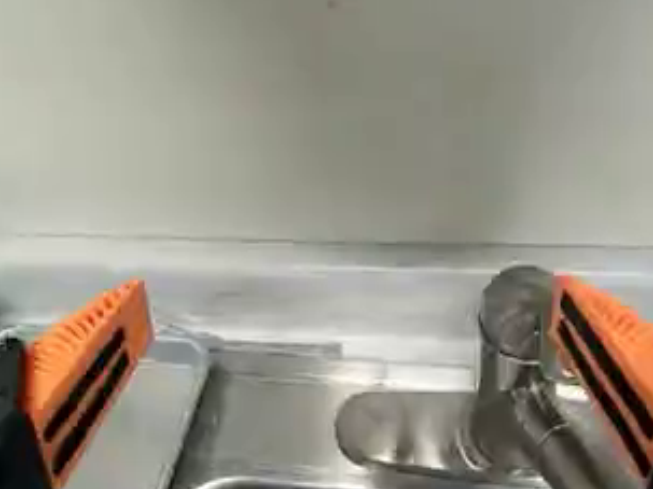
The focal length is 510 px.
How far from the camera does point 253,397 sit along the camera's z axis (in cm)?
46.8

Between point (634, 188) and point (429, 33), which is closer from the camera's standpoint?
point (429, 33)

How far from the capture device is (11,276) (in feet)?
1.66

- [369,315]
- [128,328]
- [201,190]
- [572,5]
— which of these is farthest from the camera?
[369,315]

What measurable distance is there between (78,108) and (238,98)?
12.2 cm

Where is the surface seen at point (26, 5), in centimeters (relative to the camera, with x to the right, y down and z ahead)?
(-18.1, -14.4, 29.9)

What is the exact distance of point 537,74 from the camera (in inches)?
11.00

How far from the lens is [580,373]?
167mm

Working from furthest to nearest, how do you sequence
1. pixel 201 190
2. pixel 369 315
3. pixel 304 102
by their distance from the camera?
pixel 369 315 → pixel 201 190 → pixel 304 102

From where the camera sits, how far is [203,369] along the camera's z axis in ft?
1.54

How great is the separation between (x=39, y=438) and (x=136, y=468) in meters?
0.35

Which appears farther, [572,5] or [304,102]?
[304,102]

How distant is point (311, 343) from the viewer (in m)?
0.49

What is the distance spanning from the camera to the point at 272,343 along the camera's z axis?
494 mm

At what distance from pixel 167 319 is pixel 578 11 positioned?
42.8 cm

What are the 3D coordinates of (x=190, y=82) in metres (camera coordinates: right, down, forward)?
(-0.088, -0.105, 0.326)

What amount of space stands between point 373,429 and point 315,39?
300mm

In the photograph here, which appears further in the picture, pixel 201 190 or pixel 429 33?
pixel 201 190

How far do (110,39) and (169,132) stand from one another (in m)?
0.08

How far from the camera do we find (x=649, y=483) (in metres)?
0.13

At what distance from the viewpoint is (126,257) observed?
0.47 meters

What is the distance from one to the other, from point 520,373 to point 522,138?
0.14 metres

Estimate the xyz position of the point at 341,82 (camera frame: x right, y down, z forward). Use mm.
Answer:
(9, -99, 306)
